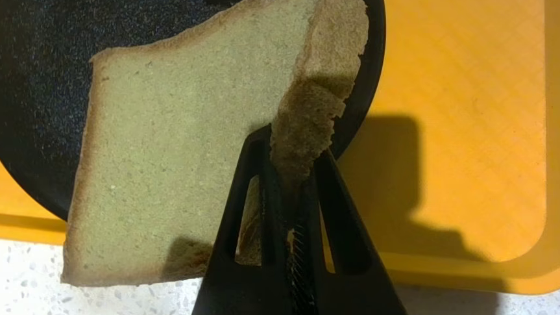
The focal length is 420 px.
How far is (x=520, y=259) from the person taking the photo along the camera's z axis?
0.658 feet

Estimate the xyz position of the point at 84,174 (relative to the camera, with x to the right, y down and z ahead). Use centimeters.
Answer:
(-7.8, 0.7, 15.9)

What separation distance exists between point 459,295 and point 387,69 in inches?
4.54

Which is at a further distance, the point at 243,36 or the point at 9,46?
the point at 9,46

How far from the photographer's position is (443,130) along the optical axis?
0.215 meters

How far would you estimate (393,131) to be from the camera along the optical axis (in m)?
0.214

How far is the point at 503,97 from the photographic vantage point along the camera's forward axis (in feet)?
0.715

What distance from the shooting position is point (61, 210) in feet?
0.607

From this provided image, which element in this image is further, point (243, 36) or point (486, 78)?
point (486, 78)

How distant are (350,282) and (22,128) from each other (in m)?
0.184

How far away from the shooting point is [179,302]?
0.660ft

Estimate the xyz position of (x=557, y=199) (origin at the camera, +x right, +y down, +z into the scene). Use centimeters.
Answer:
(12.7, 2.0, 20.3)

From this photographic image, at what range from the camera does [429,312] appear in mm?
201

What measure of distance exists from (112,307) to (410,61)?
0.644 feet

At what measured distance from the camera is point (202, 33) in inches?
6.04

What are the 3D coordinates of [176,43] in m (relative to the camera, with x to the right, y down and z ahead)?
(-0.040, -0.044, 0.157)

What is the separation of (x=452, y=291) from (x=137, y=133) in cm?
16.1

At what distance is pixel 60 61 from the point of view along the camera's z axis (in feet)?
0.664

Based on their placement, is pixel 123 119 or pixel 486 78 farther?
pixel 486 78

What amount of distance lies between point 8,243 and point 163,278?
116 millimetres

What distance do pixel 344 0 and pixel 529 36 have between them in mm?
149
